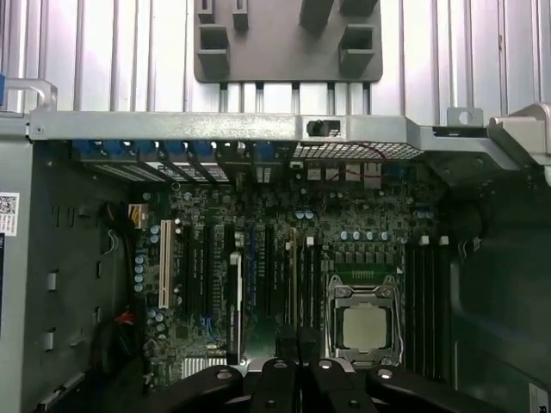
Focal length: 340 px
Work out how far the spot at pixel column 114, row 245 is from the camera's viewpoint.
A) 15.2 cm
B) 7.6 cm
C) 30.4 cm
C)
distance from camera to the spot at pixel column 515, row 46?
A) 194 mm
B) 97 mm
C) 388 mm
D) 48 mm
C)
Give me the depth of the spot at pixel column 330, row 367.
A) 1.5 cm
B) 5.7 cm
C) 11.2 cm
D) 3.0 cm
C)
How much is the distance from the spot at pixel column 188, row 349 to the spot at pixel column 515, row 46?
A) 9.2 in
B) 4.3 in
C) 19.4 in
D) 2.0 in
C)
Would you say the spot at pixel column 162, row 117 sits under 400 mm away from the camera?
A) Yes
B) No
A)
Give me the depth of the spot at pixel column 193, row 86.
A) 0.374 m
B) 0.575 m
A)
